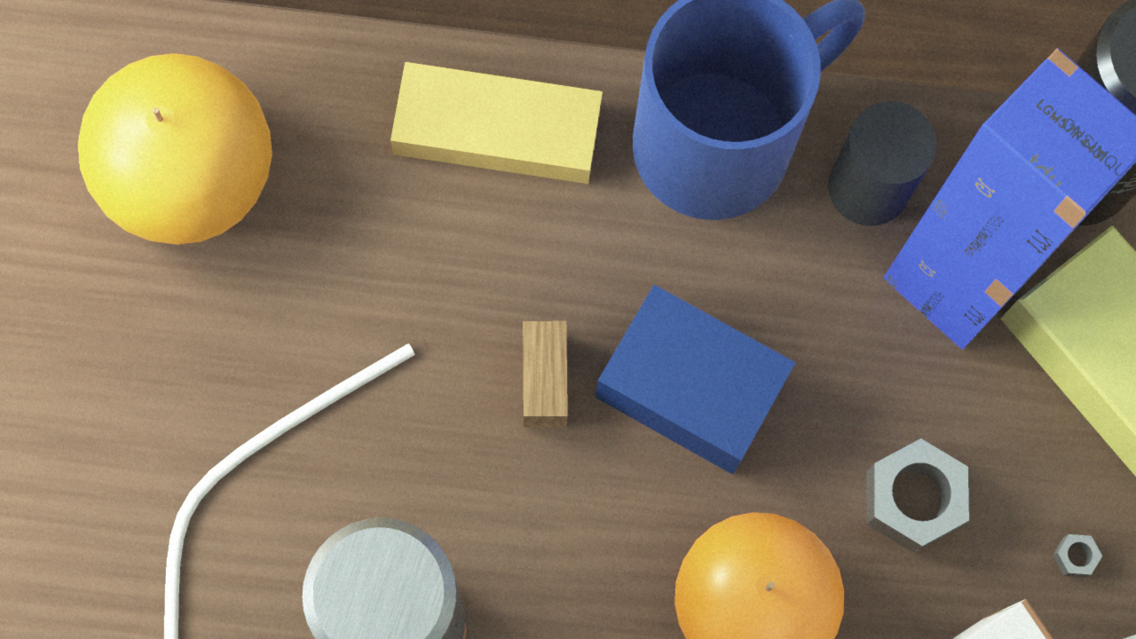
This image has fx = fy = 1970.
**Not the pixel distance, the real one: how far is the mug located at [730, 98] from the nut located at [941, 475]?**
18.8 cm.

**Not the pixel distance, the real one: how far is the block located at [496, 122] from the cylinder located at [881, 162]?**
16.5 cm.

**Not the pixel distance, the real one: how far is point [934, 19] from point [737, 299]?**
109.5 cm.

